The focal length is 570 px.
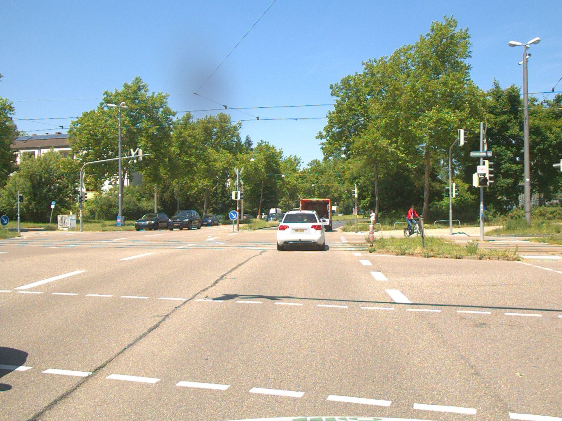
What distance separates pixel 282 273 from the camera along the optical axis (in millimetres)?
12892

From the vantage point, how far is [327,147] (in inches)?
2007

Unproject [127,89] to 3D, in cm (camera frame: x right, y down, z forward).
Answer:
(-1526, -1150, 5724)

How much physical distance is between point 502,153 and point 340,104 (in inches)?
568

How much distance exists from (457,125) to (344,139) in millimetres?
13295

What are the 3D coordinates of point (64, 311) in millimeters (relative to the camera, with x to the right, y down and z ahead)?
(-3212, 1426, 8599)

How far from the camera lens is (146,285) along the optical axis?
11318 millimetres

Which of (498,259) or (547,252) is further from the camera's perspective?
(547,252)

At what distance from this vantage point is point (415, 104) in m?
44.4

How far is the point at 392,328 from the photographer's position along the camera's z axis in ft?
23.7

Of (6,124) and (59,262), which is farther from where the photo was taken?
(6,124)

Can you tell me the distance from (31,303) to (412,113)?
121ft

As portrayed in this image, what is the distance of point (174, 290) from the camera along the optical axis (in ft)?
34.4

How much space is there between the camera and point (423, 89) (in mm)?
40574

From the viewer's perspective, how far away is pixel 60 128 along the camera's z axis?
2877 centimetres

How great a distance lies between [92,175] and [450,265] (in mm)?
52495

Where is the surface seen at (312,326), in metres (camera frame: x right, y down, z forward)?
(0.41, 1.43, 7.30)

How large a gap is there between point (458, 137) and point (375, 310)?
33.4 meters

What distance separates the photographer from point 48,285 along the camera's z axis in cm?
1143

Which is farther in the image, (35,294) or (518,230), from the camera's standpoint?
(518,230)

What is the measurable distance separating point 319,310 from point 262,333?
1.65 m

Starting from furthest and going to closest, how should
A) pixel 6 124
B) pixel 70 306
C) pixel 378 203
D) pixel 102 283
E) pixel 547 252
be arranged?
pixel 378 203 > pixel 6 124 > pixel 547 252 > pixel 102 283 > pixel 70 306

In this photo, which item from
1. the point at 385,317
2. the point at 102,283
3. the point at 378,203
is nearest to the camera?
the point at 385,317
